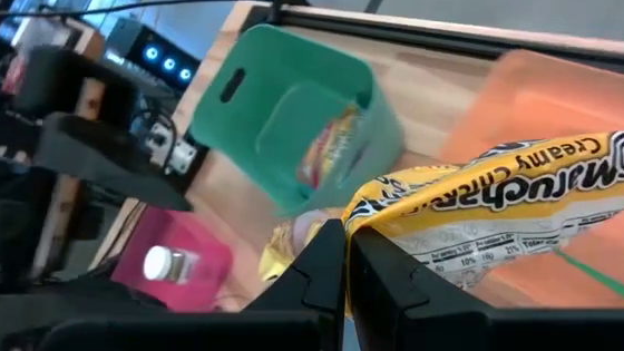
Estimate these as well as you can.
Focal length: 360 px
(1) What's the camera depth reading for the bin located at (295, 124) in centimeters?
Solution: Estimated at 56.6cm.
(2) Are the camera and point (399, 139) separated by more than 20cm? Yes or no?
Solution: Yes
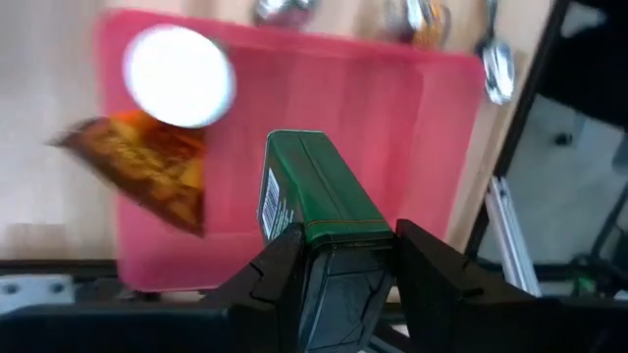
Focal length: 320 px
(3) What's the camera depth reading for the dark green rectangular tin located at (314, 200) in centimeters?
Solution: Estimated at 10.5cm.
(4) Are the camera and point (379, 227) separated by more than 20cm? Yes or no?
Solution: No
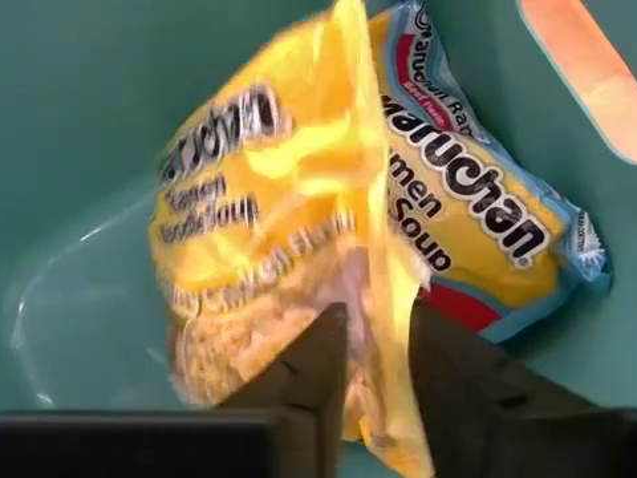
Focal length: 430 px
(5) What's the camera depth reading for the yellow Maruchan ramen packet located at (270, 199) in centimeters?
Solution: Estimated at 13.3cm.
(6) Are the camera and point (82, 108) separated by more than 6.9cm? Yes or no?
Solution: Yes
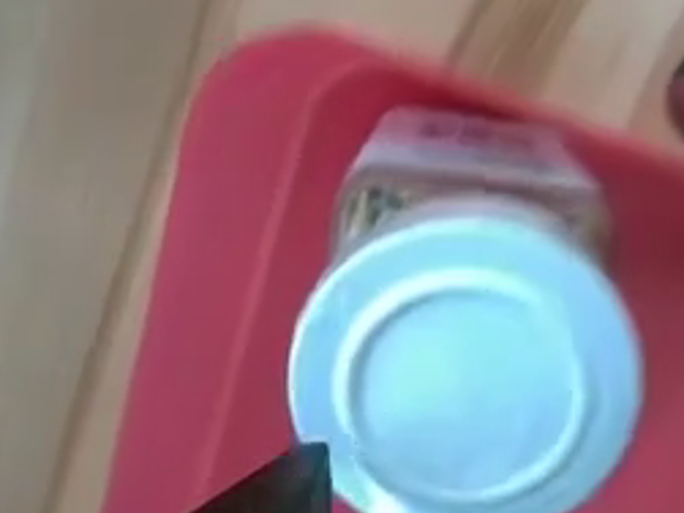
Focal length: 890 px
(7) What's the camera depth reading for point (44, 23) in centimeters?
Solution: Estimated at 21.5cm.
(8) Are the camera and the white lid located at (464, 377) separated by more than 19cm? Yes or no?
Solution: No
